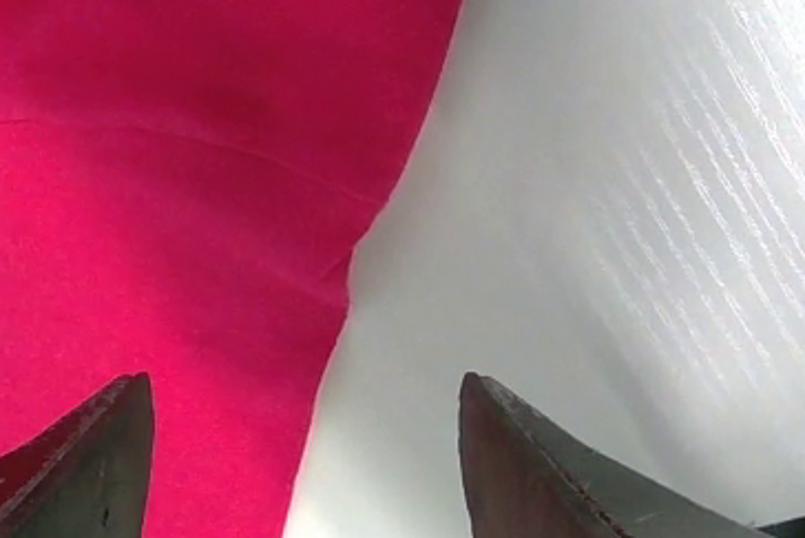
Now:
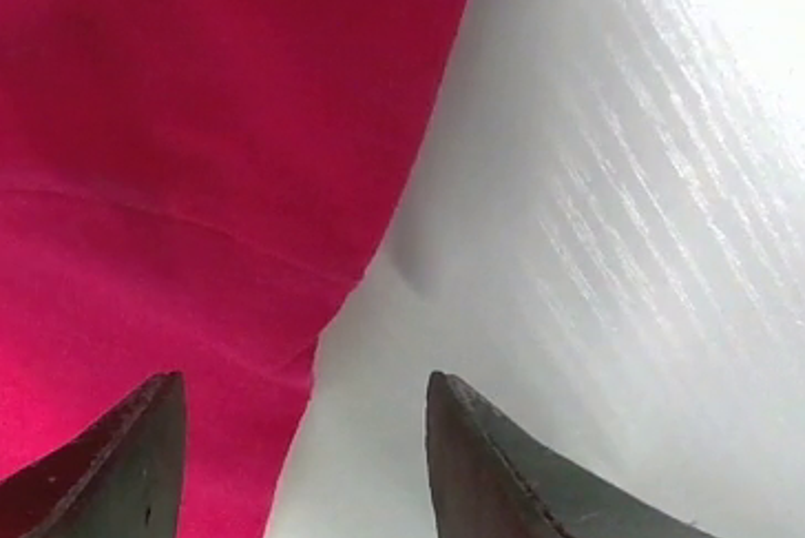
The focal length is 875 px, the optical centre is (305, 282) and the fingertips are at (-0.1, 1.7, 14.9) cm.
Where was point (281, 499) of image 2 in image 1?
[321, 412]
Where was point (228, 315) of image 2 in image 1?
[277, 235]
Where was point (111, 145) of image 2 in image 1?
[187, 87]
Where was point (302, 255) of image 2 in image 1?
[339, 180]
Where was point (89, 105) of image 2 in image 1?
[171, 54]
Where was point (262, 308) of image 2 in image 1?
[305, 228]
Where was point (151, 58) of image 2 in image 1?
[222, 14]
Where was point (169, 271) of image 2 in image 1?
[229, 195]
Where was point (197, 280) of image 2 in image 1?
[252, 203]
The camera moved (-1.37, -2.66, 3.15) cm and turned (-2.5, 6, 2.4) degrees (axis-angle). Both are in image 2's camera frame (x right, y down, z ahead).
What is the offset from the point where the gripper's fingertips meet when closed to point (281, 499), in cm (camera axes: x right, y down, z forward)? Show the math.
Same point in image 1: (321, 412)
Lens distortion: small
Corrected for the turn = (321, 412) rotated by (2.5, -6, -2.4) degrees = (234, 375)
Parallax in y = 375 - 499 = -124 px
Pixels from centre = 375 - 282 = 93 px
Depth = (focal length · move down - pixels from centre · move ahead) / parallax = (875 · (-2.66) - 93 · 3.15) / (-124) = (-2327.5 - 292.95) / (-124) = -2620.45 / (-124) = 21.1 cm
Right of the camera = (x - centre x) · depth / focal length = (281 - 305) · 21.1 / 875 = -0.6 cm
Down from the camera = (y - centre y) · depth / focal length = (499 - 282) · 21.1 / 875 = 5.2 cm
From the fingertips = (right, down, depth) - fingertips = (-0.6, 5.2, 21.1) - (-0.1, 1.7, 14.9) = (-0.5, 3.5, 6.2) cm
Is that point where the fingertips would close? no
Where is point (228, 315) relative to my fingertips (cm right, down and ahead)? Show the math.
Same point in image 1: (277, 235)
Lens distortion: small
Corrected for the turn = (277, 235) rotated by (2.5, -6, -2.4) degrees = (182, 199)
Parallax in y = 199 - 315 = -116 px
Pixels from centre = 199 - 282 = -83 px
Depth = (focal length · move down - pixels from centre · move ahead) / parallax = (875 · (-2.66) - (-83) · 3.15) / (-116) = (-2327.5 - (-261.45)) / (-116) = -2066.05 / (-116) = 17.8 cm
Right of the camera = (x - centre x) · depth / focal length = (228 - 305) · 17.8 / 875 = -1.6 cm
Down from the camera = (y - centre y) · depth / focal length = (315 - 282) · 17.8 / 875 = 0.7 cm
From the fingertips = (right, down, depth) - fingertips = (-1.6, 0.7, 17.8) - (-0.1, 1.7, 14.9) = (-1.5, -1.0, 2.9) cm
Is that point where the fingertips would close? no
